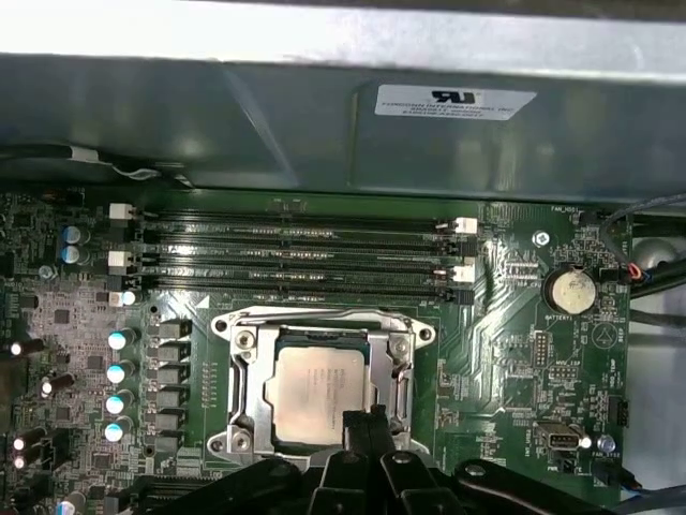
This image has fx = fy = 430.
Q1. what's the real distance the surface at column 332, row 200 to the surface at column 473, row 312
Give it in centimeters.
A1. around 8.3 centimeters

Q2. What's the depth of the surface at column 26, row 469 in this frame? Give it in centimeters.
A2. around 19.5 centimeters

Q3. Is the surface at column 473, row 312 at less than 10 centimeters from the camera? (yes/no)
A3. no

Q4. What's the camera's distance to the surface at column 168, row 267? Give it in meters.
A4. around 0.194 meters

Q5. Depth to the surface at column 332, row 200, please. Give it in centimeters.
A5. around 19.4 centimeters

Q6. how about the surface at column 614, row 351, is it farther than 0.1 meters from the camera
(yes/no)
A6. yes

